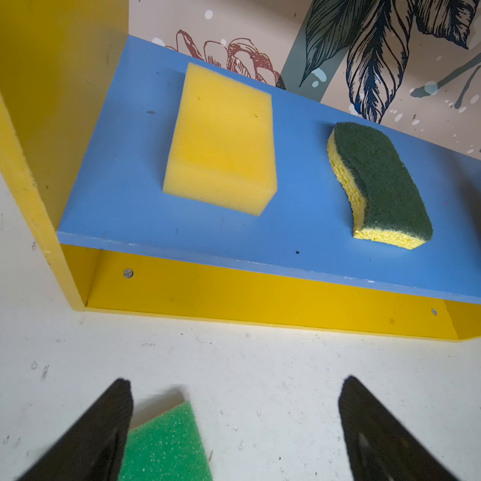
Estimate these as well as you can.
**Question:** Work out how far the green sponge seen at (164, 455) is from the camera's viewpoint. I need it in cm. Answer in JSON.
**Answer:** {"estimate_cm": 21.6}

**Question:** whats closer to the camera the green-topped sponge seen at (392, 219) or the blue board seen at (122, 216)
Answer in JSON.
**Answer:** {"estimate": "blue board"}

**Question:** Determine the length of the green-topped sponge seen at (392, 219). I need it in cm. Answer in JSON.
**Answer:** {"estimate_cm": 11.2}

